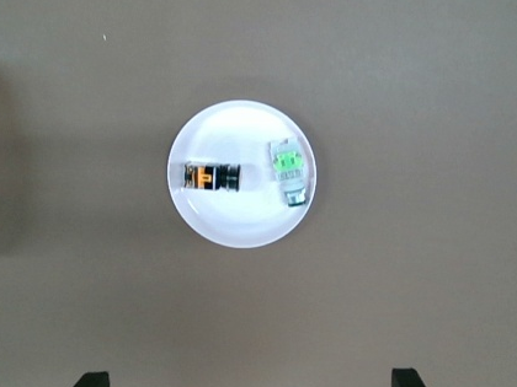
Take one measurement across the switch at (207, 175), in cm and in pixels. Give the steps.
True size ≈ 6.5 cm
Edges: (185, 175), (239, 177)
Size in pixels = √((239 − 185)² + (177 − 175)²) = 54 px
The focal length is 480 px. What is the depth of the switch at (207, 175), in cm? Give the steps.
Depth = focal length × true size / size in pixels = 480 × 6.5 / 54 = 57.8 cm
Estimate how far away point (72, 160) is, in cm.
60.7
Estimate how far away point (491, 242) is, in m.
0.62
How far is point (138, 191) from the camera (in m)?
0.61
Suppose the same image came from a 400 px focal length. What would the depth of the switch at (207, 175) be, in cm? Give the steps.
Depth = focal length × true size / size in pixels = 400 × 6.5 / 54 = 48.1 cm
